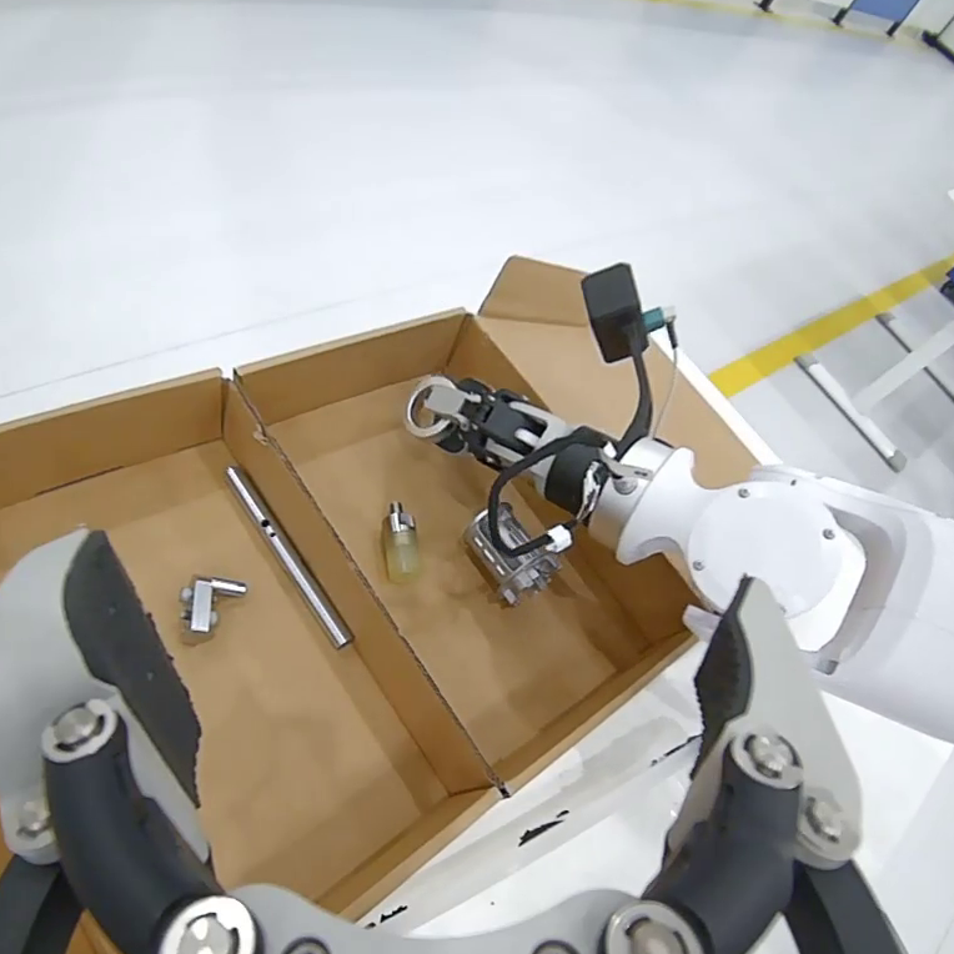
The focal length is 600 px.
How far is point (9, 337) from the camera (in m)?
1.164
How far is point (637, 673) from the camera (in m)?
0.403
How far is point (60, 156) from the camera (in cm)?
140.9
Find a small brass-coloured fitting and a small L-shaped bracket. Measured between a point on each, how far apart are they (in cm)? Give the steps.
Small brass-coloured fitting: pixel (401, 543), depth ≈ 42.8 cm
Small L-shaped bracket: pixel (209, 603), depth ≈ 36.3 cm
Offset across the image ≈ 12.0 cm
Depth offset = 42.8 - 36.3 = 6.5 cm
Straight-line distance = sqrt(offset across the image^2 + depth offset^2) = sqrt(12.0^2 + 6.5^2) = 13.6 cm
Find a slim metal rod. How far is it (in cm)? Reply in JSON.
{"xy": [289, 557], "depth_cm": 40.6}
